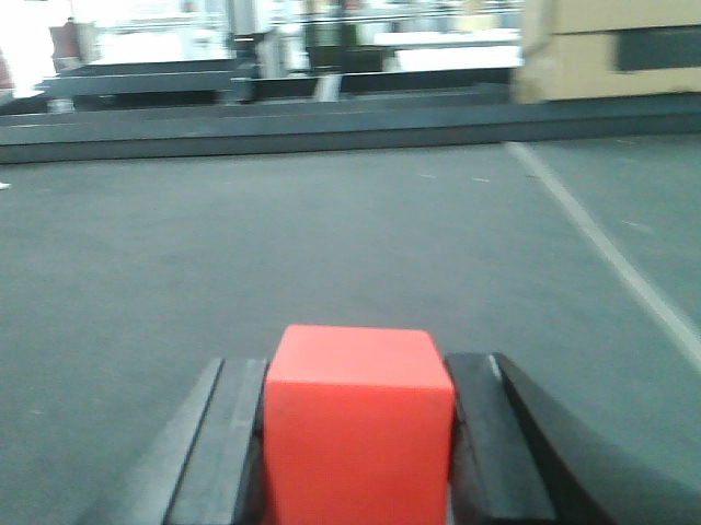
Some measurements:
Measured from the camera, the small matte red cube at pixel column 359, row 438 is 9.4 centimetres away.
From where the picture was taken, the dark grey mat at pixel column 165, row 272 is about 70.4 centimetres away.
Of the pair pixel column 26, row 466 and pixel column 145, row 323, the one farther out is pixel column 145, row 323.
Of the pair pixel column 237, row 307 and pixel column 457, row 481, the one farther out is pixel column 237, row 307.
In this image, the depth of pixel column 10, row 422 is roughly 47.9 centimetres.
